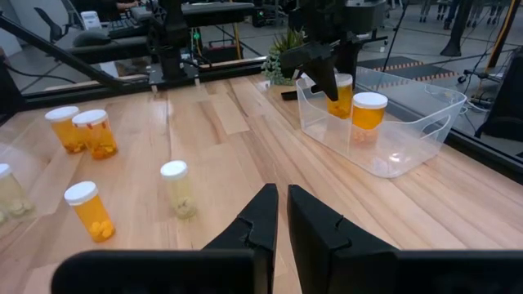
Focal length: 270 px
<question>If you cut the photo vertically between the small pale bottle at pixel (175, 170) and the white cap at pixel (82, 192), would the white cap at pixel (82, 192) be on the left-hand piece?</question>
<answer>yes</answer>
<question>Pushing it toward the image centre, which direction does the small pale bottle at pixel (175, 170) go: left or right?</question>
<answer>right</answer>
